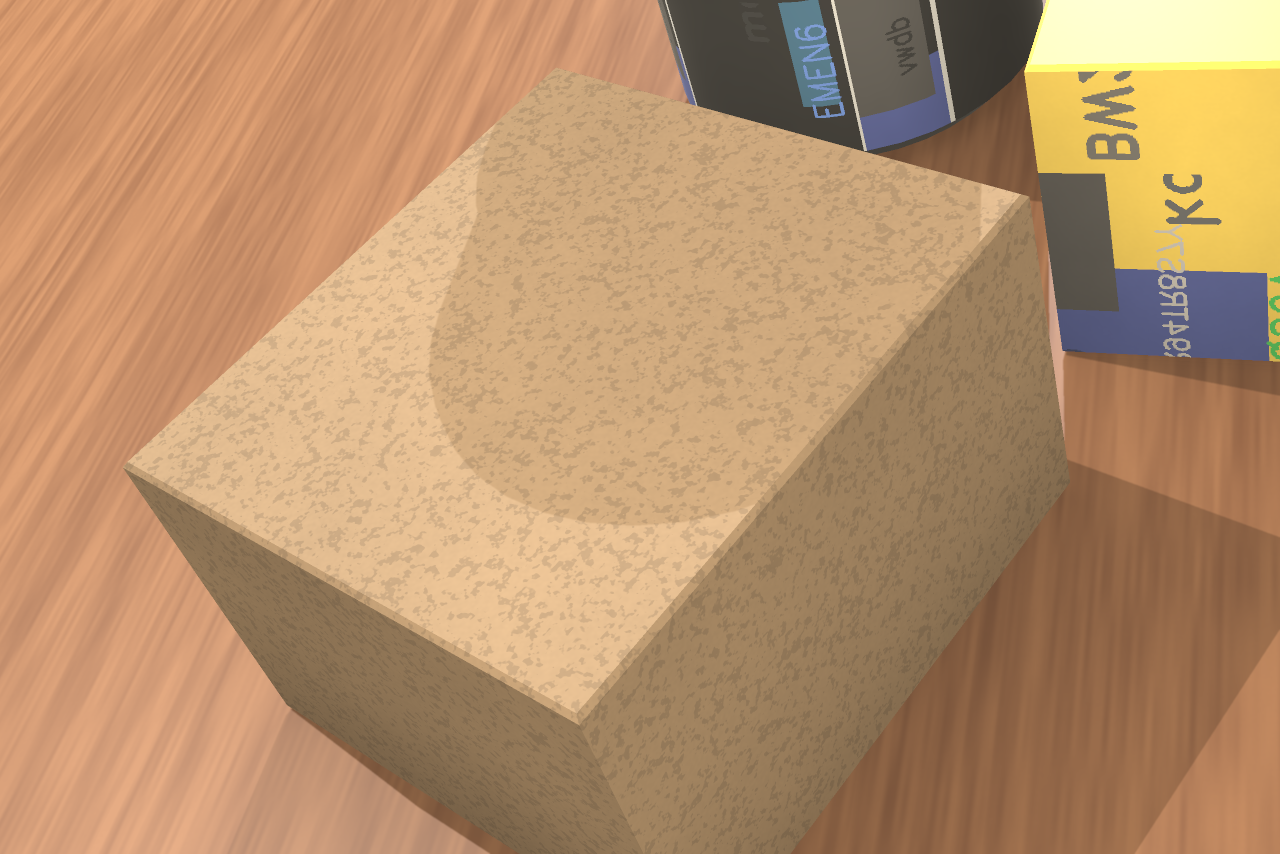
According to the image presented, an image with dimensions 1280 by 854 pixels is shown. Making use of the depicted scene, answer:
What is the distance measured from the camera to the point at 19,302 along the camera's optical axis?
41.2cm

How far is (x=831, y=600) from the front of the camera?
24.6 centimetres

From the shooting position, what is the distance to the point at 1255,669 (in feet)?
0.861

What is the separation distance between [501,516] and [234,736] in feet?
0.313

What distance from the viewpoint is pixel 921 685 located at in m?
0.276

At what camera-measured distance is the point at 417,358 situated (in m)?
0.262

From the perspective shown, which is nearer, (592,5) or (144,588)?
(144,588)

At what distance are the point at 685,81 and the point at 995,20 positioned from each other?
0.217 ft

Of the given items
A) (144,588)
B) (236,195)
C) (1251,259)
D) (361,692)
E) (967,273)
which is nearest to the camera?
(967,273)

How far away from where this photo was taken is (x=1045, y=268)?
1.088ft

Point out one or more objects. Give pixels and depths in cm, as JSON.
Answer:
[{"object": "box", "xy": [630, 470], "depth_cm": 23.5}]

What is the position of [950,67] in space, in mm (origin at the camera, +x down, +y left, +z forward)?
(-70, -60, 350)

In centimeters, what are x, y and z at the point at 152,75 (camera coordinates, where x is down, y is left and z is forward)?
(-9.1, 12.7, 46.8)

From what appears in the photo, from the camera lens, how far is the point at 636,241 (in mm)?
267

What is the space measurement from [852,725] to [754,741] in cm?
2.6

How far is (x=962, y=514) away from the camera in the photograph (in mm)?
268

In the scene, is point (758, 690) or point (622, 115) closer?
point (758, 690)

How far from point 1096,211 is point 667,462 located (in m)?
0.097
